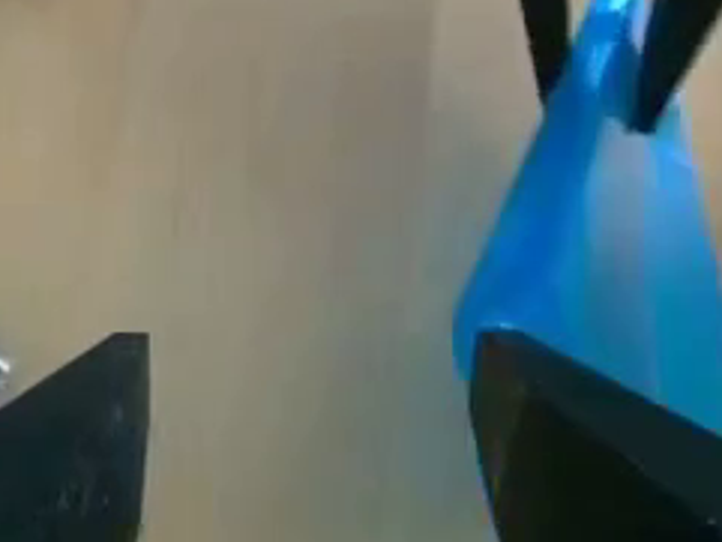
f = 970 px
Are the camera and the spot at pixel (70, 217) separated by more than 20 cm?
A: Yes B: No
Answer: A: Yes
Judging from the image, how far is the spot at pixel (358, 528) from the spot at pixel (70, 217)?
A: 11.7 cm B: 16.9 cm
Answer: A: 11.7 cm
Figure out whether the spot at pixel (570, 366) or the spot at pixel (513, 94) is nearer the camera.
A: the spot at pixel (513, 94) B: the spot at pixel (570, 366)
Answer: B: the spot at pixel (570, 366)
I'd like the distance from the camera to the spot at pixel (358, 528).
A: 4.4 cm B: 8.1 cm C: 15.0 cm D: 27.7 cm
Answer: D: 27.7 cm
